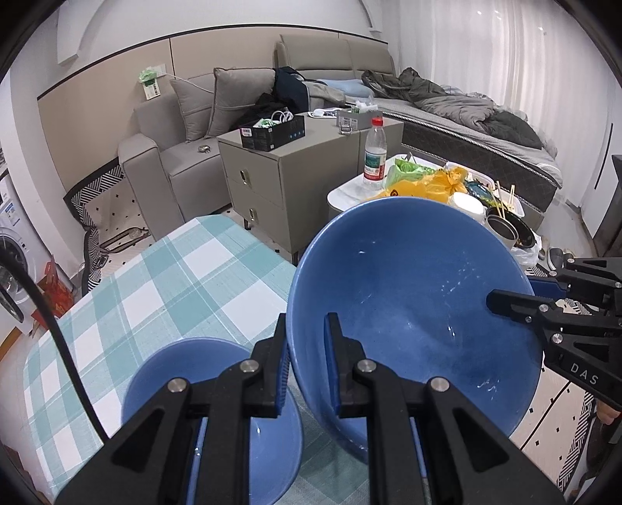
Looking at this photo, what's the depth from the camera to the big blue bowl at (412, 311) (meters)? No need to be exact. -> Its depth is about 0.18 m.
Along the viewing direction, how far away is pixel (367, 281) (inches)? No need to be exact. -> 7 in.
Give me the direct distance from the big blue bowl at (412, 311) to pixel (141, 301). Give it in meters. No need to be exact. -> roughly 0.41 m
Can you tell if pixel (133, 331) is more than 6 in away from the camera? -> yes
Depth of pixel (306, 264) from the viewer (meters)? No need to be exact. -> I'd say 0.13 m.
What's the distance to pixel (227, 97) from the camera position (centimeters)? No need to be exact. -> The camera is 106 cm from pixel (227, 97).
